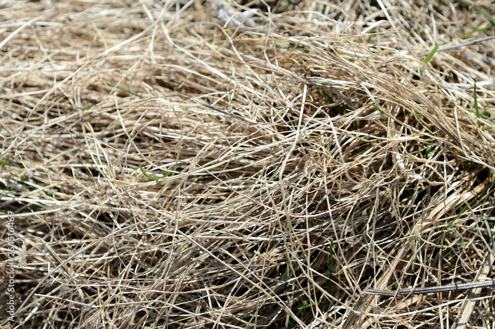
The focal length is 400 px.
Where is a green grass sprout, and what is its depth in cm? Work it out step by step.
Position in the image: (123, 89)
Edge pixels: (103, 81), (145, 98)
Span in the image = √((145 − 103)² + (98 − 81)²) = 45 px
Physical span ≈ 4.0 cm
Depth = focal length × physical span ÷ span in the image = 400 × 4.0 ÷ 45 = 35.6 cm
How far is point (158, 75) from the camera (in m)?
0.373
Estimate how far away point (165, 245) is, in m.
0.309
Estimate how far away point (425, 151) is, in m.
0.310
